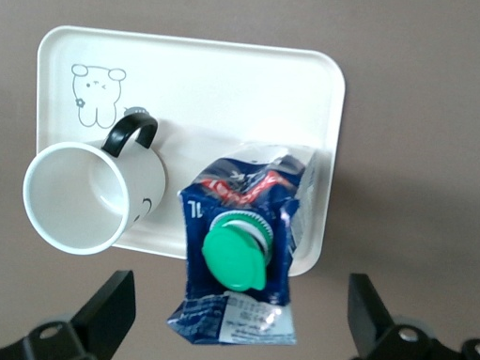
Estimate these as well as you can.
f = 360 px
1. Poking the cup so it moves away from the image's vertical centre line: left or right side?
right
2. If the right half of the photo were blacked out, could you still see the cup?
yes
